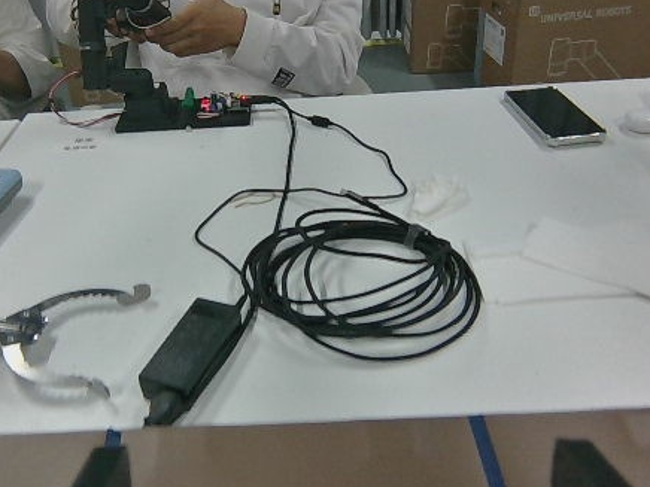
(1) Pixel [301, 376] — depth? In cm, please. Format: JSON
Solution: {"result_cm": 60.3}
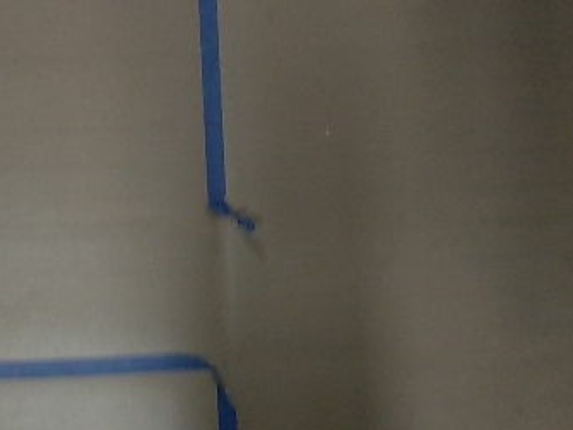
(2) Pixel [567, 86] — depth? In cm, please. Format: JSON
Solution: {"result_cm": 45.1}
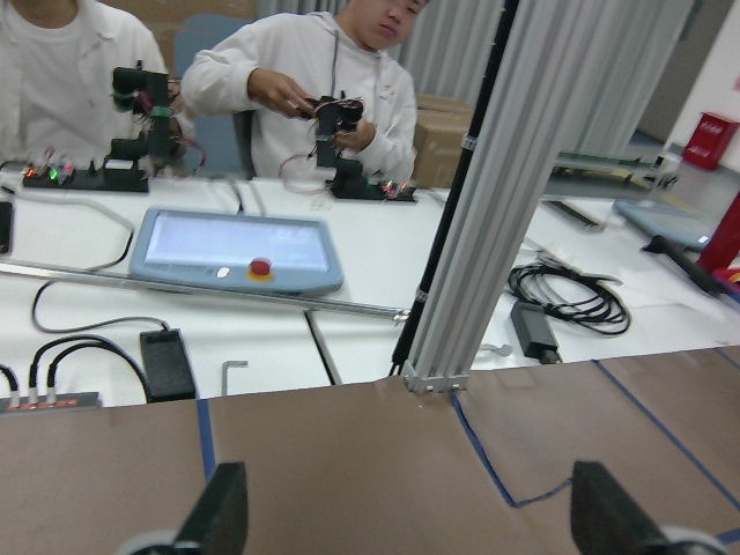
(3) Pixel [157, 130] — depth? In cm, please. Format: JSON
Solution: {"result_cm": 95.9}
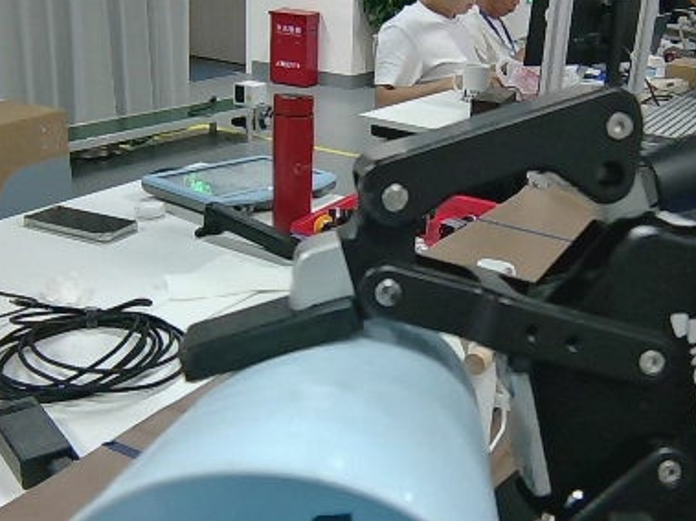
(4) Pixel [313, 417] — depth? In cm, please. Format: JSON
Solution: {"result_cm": 14.8}
